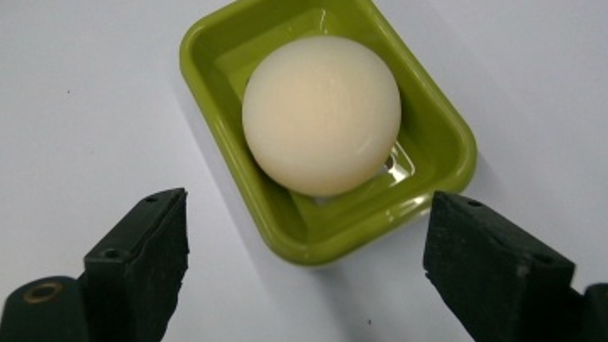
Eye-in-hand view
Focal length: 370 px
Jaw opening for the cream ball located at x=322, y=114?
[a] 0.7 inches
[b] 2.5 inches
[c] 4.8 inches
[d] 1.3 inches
[b]
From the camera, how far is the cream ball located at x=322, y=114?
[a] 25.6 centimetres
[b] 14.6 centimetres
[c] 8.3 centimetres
[b]
